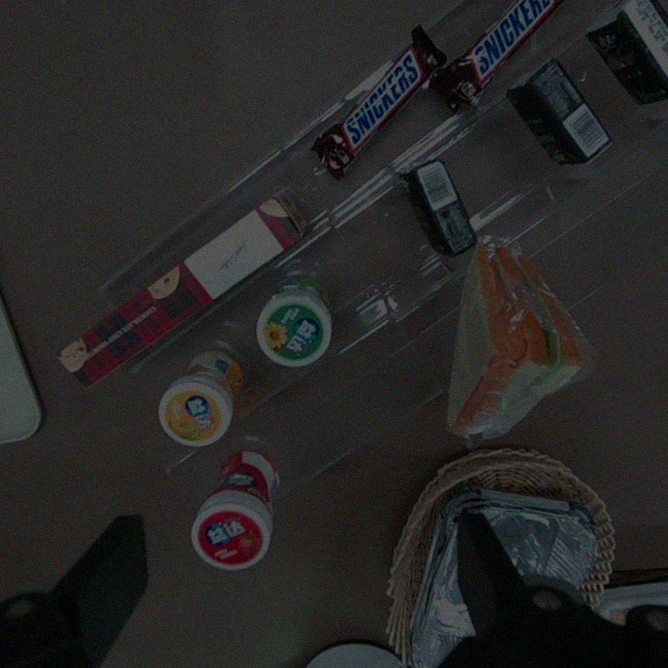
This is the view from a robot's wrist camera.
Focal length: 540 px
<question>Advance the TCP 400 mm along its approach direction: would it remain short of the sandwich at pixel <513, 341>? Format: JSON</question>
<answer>{"answer": false}</answer>
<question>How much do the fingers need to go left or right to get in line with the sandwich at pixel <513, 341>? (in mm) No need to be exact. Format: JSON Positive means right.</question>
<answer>{"right_mm": 111}</answer>
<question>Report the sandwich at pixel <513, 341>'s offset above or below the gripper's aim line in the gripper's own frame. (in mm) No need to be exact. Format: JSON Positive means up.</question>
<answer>{"up_mm": 28}</answer>
